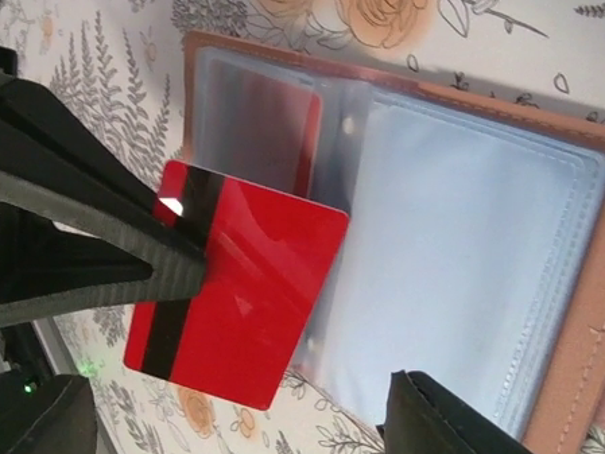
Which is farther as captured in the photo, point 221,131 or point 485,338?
point 221,131

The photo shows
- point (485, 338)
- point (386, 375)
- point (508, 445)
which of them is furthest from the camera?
point (386, 375)

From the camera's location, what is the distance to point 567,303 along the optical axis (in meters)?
0.129

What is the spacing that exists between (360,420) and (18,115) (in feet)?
0.463

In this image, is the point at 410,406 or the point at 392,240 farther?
the point at 392,240

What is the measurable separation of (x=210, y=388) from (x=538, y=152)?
5.08 inches

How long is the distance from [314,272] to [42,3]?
0.857ft

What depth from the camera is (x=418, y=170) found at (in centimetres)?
14.6

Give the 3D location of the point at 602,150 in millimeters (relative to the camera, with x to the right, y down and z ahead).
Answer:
(58, -15, 118)

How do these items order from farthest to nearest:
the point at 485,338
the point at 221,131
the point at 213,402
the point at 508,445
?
the point at 213,402
the point at 221,131
the point at 485,338
the point at 508,445

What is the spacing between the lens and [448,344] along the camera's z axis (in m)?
0.150

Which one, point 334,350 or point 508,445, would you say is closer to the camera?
point 508,445

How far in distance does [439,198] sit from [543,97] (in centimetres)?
3.2

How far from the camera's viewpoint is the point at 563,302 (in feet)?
0.425

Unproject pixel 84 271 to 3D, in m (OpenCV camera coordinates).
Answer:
(-0.067, 0.014, 0.172)

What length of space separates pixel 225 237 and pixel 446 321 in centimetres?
6.4

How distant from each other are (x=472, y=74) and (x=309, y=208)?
5.4 centimetres

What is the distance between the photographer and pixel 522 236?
5.18 inches

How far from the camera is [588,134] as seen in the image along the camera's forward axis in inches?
4.81

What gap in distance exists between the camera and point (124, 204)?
0.160m

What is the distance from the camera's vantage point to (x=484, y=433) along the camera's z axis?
7.3 cm

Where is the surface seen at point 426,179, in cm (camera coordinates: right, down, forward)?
(3.0, -1.2, 14.5)

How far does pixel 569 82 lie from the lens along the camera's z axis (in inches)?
4.89
